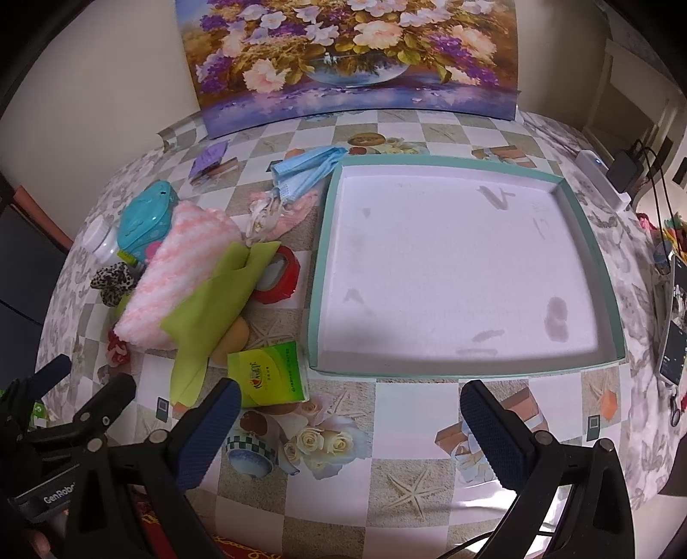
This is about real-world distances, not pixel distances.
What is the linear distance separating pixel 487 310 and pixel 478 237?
0.254ft

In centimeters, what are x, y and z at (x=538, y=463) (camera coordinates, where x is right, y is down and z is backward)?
(5.4, 4.5, -4.9)

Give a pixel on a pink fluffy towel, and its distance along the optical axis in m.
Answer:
(180, 267), 0.193 m

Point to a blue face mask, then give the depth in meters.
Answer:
(305,170), 0.232 meters

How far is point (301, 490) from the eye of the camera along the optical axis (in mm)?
171

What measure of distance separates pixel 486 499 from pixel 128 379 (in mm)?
270

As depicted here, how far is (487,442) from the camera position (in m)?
0.08

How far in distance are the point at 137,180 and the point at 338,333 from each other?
0.63 metres

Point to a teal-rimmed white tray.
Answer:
(601,275)

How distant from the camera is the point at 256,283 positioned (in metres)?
0.23

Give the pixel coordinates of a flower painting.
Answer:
(352, 56)

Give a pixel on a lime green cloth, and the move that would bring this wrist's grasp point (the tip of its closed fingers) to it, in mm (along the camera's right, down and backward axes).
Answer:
[211,310], offset (-121, -30, -80)

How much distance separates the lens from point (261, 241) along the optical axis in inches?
9.78

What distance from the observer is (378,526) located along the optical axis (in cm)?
15.2

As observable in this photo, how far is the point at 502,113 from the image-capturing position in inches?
12.45

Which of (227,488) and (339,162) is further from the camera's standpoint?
(339,162)

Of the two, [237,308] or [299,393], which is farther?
[237,308]

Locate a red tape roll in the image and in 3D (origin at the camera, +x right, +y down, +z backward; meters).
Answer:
(279,275), at (-0.064, -0.026, -0.241)

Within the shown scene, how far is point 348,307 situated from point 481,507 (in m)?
0.21

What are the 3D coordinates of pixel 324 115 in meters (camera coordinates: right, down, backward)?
(-0.042, -0.328, -0.376)

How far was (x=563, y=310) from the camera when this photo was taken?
0.19m

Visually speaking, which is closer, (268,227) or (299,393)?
(299,393)

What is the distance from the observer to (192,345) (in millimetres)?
203
